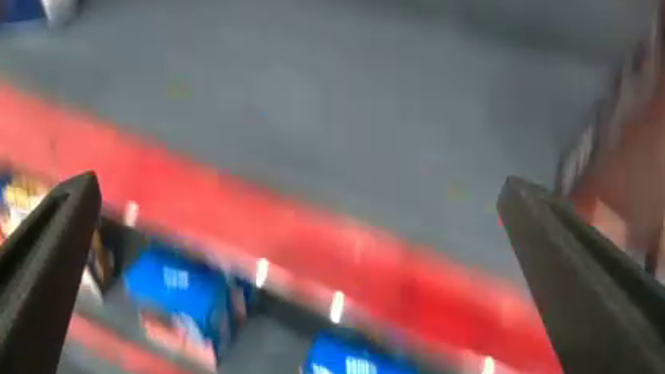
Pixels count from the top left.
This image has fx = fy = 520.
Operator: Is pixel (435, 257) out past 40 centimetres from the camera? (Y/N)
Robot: N.
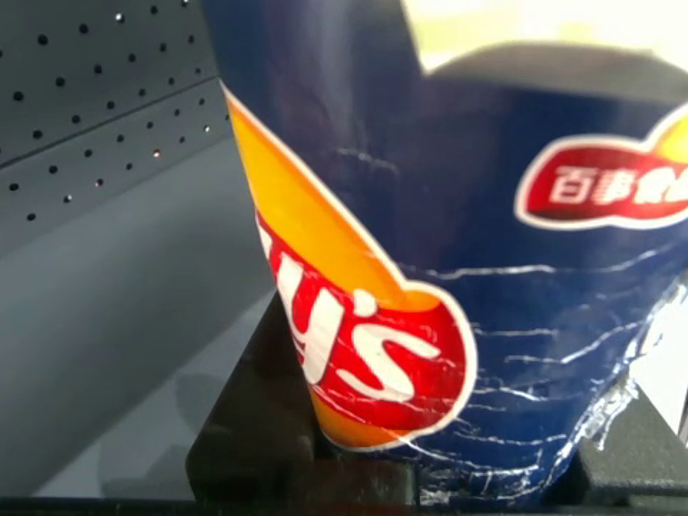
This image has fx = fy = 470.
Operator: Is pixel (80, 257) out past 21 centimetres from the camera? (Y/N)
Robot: Y.
